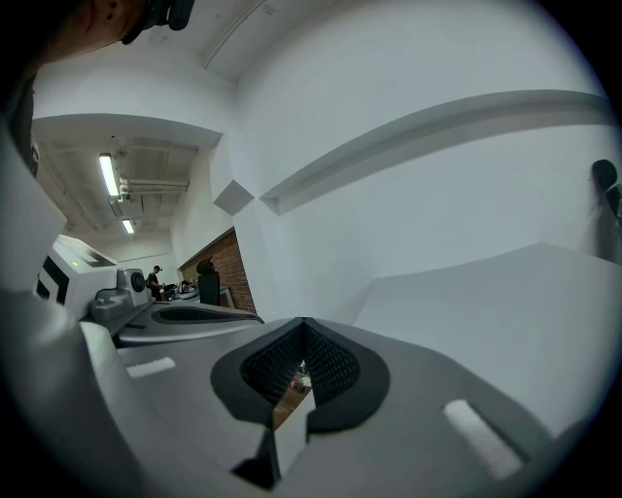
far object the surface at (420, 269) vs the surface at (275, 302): The surface at (275, 302).
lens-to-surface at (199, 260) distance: 2601 mm.
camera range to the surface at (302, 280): 1123 mm.
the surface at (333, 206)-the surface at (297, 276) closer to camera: The surface at (333, 206).
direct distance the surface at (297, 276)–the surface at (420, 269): 837 mm.
